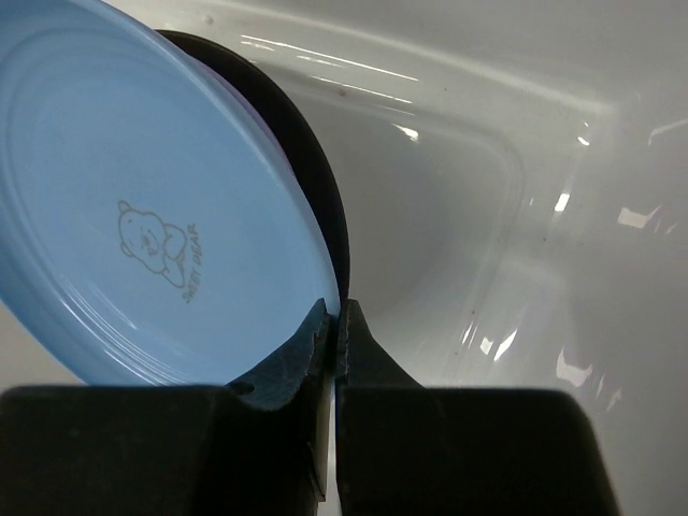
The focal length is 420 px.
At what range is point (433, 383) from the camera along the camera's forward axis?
0.253m

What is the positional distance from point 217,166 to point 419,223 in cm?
12.1

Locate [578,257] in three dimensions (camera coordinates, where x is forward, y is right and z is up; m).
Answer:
(0.215, 0.116, -0.001)

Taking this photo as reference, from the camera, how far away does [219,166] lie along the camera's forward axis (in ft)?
0.486

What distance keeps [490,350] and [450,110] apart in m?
0.133

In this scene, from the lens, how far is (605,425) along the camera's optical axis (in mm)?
231

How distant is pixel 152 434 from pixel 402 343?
0.751 feet

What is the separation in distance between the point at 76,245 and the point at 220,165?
0.100 metres

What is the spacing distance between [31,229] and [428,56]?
210 millimetres

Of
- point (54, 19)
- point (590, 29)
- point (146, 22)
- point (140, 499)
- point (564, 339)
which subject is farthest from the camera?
point (146, 22)

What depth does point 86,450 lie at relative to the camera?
31mm

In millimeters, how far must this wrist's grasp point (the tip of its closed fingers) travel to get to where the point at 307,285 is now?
14

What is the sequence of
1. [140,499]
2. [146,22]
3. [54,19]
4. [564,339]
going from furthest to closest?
[146,22]
[564,339]
[54,19]
[140,499]

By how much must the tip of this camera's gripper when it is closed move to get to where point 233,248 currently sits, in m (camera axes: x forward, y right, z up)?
(0.014, -0.041, 0.021)

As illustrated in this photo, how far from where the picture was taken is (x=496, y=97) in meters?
0.208

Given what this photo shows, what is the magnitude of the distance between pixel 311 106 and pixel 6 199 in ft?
0.508

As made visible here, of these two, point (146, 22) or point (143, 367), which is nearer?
point (143, 367)

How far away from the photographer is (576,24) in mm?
192

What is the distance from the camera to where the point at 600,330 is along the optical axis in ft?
0.724

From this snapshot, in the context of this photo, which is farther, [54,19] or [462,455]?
[54,19]

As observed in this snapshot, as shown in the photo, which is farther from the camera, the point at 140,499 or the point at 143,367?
the point at 143,367

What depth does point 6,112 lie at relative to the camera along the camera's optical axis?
0.169 metres

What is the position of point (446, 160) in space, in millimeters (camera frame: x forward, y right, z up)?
(223, 50, 50)

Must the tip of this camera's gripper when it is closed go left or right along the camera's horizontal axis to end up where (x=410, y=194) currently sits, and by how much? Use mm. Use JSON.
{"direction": "right", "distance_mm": 37}

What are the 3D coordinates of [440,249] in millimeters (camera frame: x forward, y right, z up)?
(234, 48, 3)

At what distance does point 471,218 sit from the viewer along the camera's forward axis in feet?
0.740

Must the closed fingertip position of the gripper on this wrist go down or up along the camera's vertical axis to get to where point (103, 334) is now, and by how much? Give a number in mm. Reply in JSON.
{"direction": "down", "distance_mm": 22}
